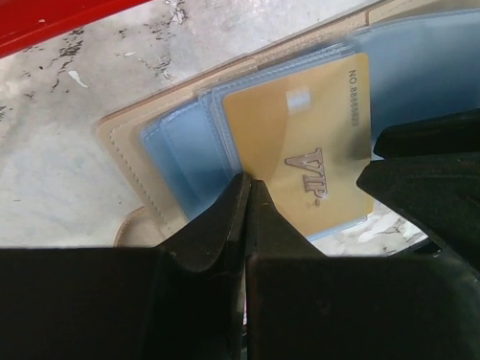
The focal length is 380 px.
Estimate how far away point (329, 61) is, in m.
0.13
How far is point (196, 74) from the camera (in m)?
0.13
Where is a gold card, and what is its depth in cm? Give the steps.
Pixel: (300, 124)
Endpoints: (247, 172), (370, 132)
Size in pixels = sqrt((370 - 247)^2 + (172 - 132)^2) = 129 px
Actual size: about 5.4 cm
Depth = focal length * actual size / size in pixels = 380 * 5.4 / 129 = 15.9 cm
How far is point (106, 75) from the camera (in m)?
0.12
